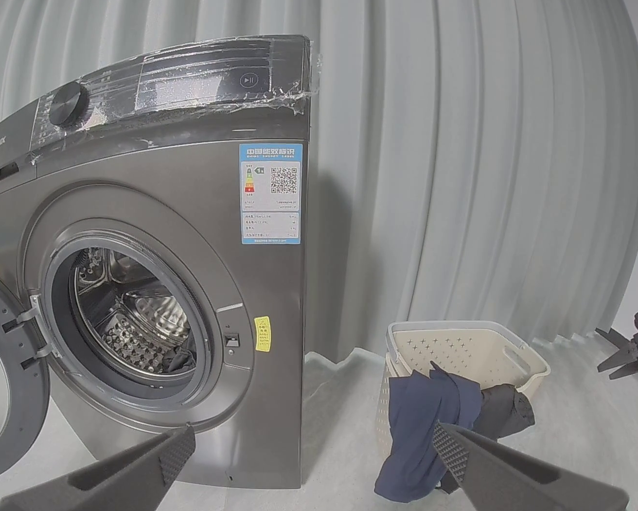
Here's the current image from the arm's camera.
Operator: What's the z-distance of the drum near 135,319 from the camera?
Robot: About 0.606 m
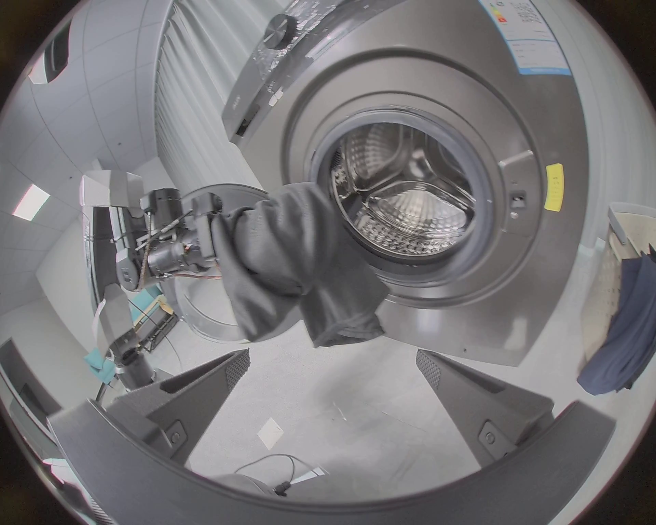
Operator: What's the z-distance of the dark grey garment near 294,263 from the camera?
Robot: About 0.158 m
